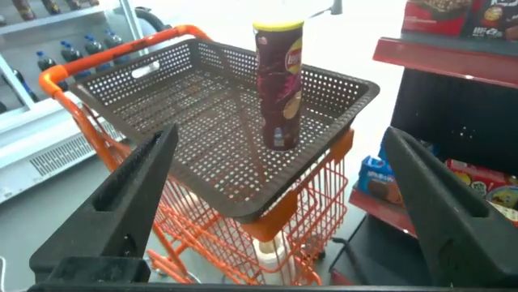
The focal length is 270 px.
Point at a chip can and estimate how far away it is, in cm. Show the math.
Pixel: (279, 82)
Edge pixels: (257, 87), (301, 85)
Size in pixels = √((301 - 257)² + (87 - 85)²) = 44 px
Physical size ≈ 6.5 cm
Depth = focal length × physical size / size in pixels = 270 × 6.5 / 44 = 39.9 cm
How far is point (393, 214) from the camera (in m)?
0.725
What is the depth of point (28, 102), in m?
1.452
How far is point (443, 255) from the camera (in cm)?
8.3
